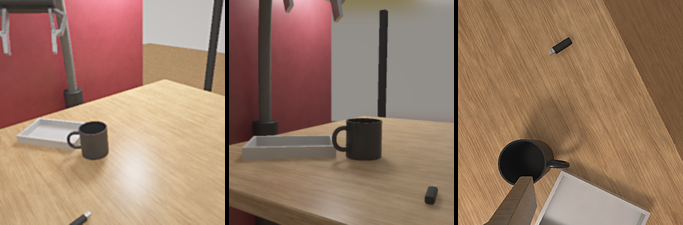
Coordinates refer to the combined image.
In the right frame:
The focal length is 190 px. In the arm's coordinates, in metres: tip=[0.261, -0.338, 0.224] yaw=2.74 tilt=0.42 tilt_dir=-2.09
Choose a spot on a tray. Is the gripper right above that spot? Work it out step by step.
Tray: pixel (592, 221)
Where the gripper would land: (592, 156)
Error right in the picture ~ -0.002 m
Error up in the picture ~ -0.133 m
Picture right, in the arm's axes = (cos(yaw), sin(yaw)) = (cos(2.74), sin(2.74)) = (-0.920, 0.391)
Picture up, in the arm's axes = (-sin(yaw), cos(yaw)) = (-0.391, -0.920)
Move = error right * picture right + error up * picture up = -0.002 * (-0.920, 0.391) + (-0.133) * (-0.391, -0.920) = (0.054, 0.122) m
Target = tip + move = (0.261, -0.338) + (0.054, 0.122) = (0.315, -0.216) m
Distance to move = sqrt(0.054**2 + 0.122**2) = 0.133 m
Lined up (within 0.02 m)? 0.133 >= 0.02, so no
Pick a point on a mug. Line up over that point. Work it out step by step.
Mug: pixel (527, 160)
Where the gripper would land: (592, 156)
Error right in the picture ~ -0.132 m
Error up in the picture ~ -0.006 m
Picture right, in the arm's axes = (cos(yaw), sin(yaw)) = (cos(2.74), sin(2.74)) = (-0.920, 0.391)
Picture up, in the arm's axes = (-sin(yaw), cos(yaw)) = (-0.391, -0.920)
Move = error right * picture right + error up * picture up = -0.132 * (-0.920, 0.391) + (-0.006) * (-0.391, -0.920) = (0.124, -0.046) m
Target = tip + move = (0.261, -0.338) + (0.124, -0.046) = (0.385, -0.384) m
Distance to move = sqrt(0.124**2 + (-0.046)**2) = 0.132 m
Lined up to begin with (within 0.02 m)? 0.132 >= 0.02, so no
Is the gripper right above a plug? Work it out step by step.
Plug: pixel (561, 46)
Where the gripper would land: (592, 156)
Error right in the picture ~ -0.062 m
Error up in the picture ~ 0.229 m
Picture right, in the arm's axes = (cos(yaw), sin(yaw)) = (cos(2.74), sin(2.74)) = (-0.920, 0.391)
Picture up, in the arm's axes = (-sin(yaw), cos(yaw)) = (-0.391, -0.920)
Move = error right * picture right + error up * picture up = -0.062 * (-0.920, 0.391) + 0.229 * (-0.391, -0.920) = (-0.032, -0.235) m
Target = tip + move = (0.261, -0.338) + (-0.032, -0.235) = (0.229, -0.573) m
Distance to move = sqrt((-0.032)**2 + (-0.235)**2) = 0.237 m
Lined up (within 0.02 m)? 0.237 >= 0.02, so no
